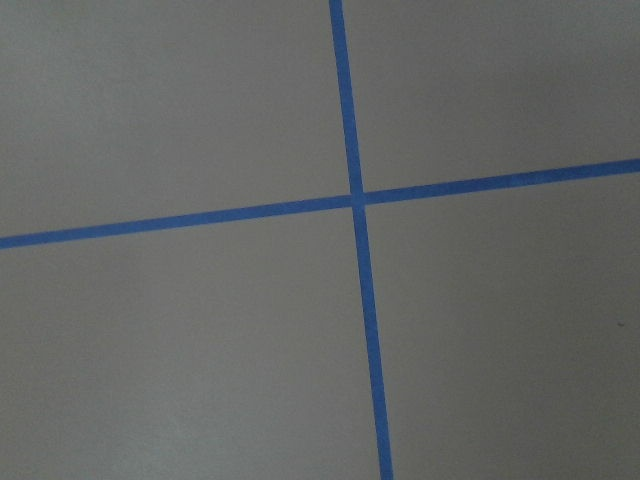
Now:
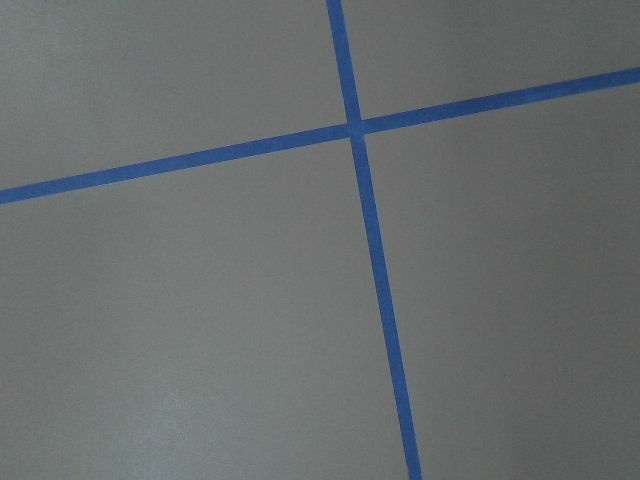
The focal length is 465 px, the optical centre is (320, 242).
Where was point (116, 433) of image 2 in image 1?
[94, 432]
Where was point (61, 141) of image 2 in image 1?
[66, 148]
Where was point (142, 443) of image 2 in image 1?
[119, 444]
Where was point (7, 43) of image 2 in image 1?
[23, 52]
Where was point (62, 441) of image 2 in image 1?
[41, 437]
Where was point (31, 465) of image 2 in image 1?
[9, 458]
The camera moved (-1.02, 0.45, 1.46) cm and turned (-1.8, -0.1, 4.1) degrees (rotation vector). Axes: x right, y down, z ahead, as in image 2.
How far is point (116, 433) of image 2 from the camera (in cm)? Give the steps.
Same point in image 1: (94, 432)
Lens distortion: small
Without the rotation = (94, 432) rotated by (1.8, 0.1, -4.1) degrees = (111, 430)
Shift in x = 111 − 116 = -5 px, too small to triangulate
Depth ≈ 35.9 cm
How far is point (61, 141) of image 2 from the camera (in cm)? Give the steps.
Same point in image 1: (66, 148)
Lens distortion: small
Without the rotation = (66, 148) rotated by (1.8, 0.1, -4.1) degrees = (59, 151)
Shift in y = 151 − 141 = 10 px
Pixels from centre = 151 − 242 = -91 px
Depth = (focal length × move down − pixels from centre × move ahead) ÷ shift = (465 × 0.45 − (-91) × 1.46) ÷ 10 = (209.25 − (-132.86)) ÷ 10 = 342.11 ÷ 10 = 34.2 cm
